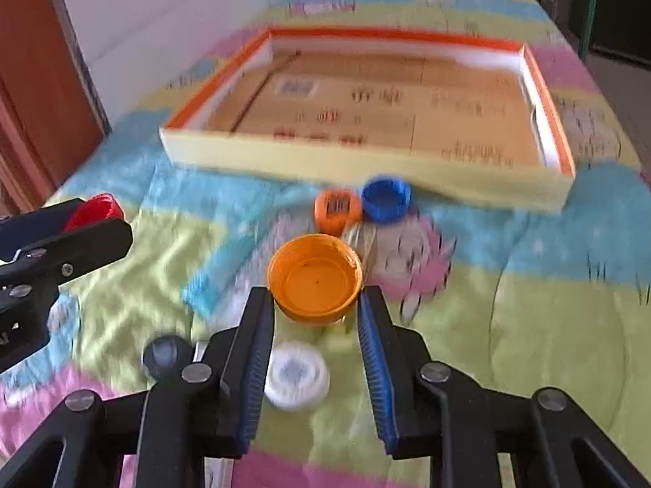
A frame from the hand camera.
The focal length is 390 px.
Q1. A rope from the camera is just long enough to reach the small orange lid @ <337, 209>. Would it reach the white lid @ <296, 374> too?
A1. yes

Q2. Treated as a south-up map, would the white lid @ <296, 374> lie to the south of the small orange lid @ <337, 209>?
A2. no

